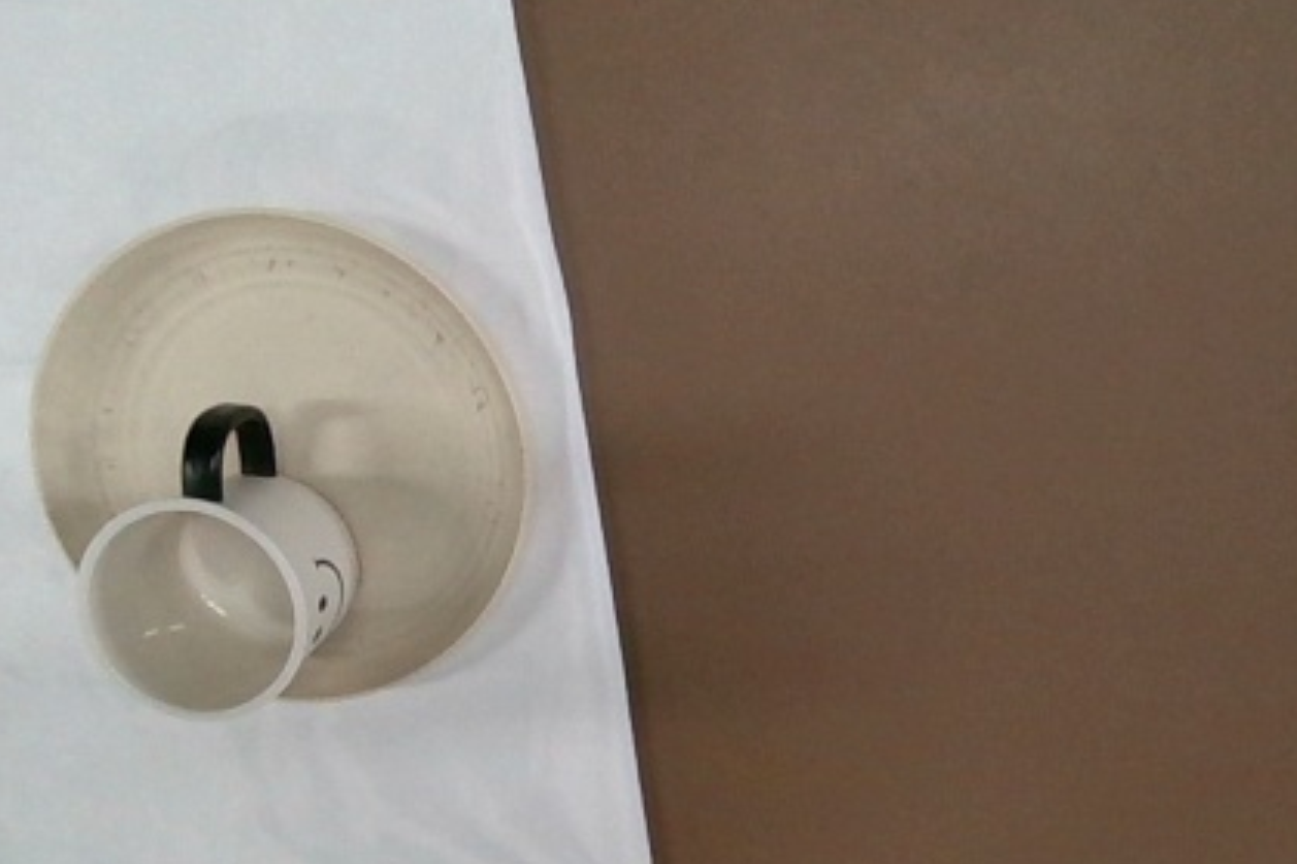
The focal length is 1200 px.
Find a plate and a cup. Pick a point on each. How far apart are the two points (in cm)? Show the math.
Plate: at (270, 308), depth: about 54.1 cm
Cup: at (215, 586), depth: about 57.2 cm
Gap across the image: about 13.2 cm
Depth gap = 57.2 - 54.1 = 3.1 cm
Distance = sqrt(gap across the image^2 + depth gap^2) = sqrt(13.2^2 + 3.1^2) = 13.6 cm
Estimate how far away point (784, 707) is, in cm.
59.9
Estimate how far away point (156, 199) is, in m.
0.533
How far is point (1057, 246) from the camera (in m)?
0.541
